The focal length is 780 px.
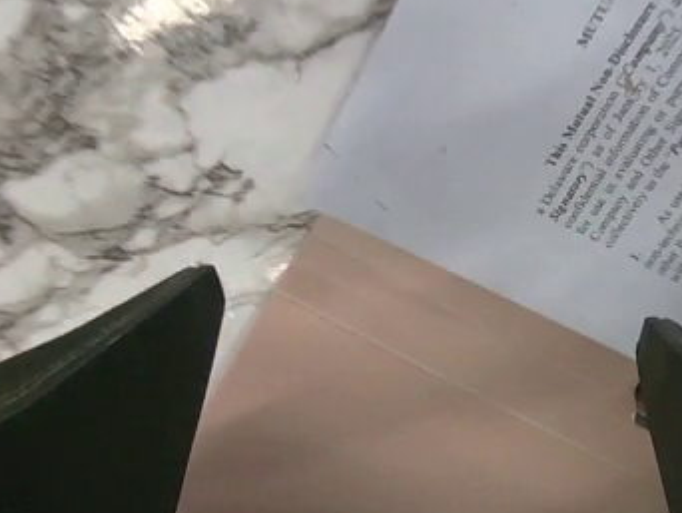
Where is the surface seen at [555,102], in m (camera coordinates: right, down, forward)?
(0.052, -0.038, 0.186)

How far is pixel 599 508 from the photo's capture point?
0.802 ft

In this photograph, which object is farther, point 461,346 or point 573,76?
point 461,346

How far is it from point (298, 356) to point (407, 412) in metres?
0.04

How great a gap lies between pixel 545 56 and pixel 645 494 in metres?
0.14

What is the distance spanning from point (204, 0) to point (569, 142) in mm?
95

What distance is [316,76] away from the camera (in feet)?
0.64

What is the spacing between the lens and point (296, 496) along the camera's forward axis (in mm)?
263

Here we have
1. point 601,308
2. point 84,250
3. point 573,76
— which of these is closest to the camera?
point 573,76

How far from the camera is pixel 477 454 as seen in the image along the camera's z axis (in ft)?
0.79

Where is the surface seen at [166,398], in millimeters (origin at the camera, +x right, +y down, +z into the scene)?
(-28, 23, 133)

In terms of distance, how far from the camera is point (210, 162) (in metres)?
0.21

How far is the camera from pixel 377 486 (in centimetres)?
25.5

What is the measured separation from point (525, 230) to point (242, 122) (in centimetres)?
7.9

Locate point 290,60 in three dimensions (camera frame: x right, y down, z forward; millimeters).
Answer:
(-12, -48, 194)

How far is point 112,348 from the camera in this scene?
0.12 metres

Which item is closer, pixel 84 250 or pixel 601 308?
pixel 601 308

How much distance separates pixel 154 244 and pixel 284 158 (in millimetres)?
47

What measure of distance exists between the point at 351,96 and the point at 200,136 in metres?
0.04

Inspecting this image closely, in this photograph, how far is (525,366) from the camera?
22.4cm

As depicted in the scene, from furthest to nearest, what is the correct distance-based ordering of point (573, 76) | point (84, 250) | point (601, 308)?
point (84, 250), point (601, 308), point (573, 76)

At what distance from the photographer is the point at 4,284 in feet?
0.79

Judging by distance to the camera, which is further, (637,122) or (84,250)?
(84,250)
